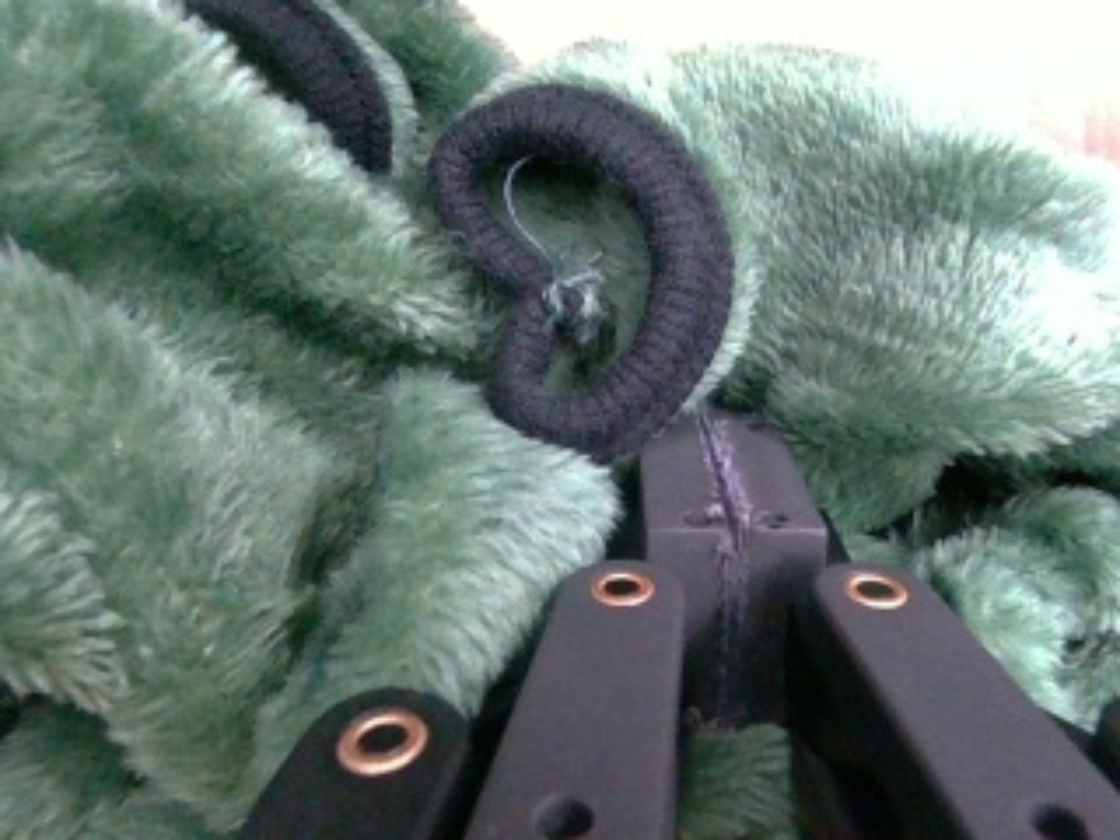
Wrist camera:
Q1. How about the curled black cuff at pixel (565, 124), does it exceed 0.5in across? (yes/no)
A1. Yes.

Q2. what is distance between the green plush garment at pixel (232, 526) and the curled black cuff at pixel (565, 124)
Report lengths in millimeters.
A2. 59mm.

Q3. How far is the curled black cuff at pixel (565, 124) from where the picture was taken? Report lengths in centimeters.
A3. 8.8cm.

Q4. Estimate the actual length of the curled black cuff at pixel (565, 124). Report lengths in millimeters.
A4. 43mm.

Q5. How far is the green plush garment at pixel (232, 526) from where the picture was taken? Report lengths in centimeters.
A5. 8.3cm.

